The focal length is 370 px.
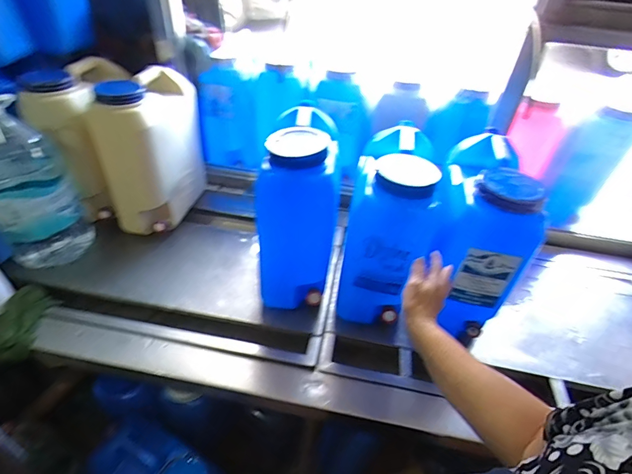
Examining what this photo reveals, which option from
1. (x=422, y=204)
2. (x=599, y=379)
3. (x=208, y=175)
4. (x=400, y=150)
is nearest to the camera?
(x=422, y=204)

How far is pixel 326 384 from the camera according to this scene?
2.736 ft

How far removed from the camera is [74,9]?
1.065 metres

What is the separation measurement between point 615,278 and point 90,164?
1.650 m

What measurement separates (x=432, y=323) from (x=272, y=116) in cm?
101.5

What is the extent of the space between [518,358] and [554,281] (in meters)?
0.408

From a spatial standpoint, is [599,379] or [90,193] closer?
[599,379]

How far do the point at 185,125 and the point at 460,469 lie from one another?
1.486m

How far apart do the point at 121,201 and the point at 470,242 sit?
94.6 cm

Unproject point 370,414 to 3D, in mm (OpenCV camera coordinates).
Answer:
(114, 376, 792)

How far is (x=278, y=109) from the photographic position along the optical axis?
1.320m

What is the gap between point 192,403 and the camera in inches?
41.64

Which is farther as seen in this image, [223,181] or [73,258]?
[223,181]

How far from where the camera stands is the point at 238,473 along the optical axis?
1.295 meters

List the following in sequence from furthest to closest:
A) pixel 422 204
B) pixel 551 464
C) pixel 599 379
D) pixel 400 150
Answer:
pixel 599 379, pixel 400 150, pixel 422 204, pixel 551 464

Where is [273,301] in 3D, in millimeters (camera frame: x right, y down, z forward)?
(-105, 160, 926)

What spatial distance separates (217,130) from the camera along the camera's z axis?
136.6cm

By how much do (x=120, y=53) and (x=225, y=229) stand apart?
68.6cm

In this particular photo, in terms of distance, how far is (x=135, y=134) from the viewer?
0.974m

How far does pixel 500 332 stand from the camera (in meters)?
0.999

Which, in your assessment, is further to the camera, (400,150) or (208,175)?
(208,175)

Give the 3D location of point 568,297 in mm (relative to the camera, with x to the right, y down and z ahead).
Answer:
(775, 186, 1150)

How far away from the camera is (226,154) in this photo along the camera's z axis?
1409 mm
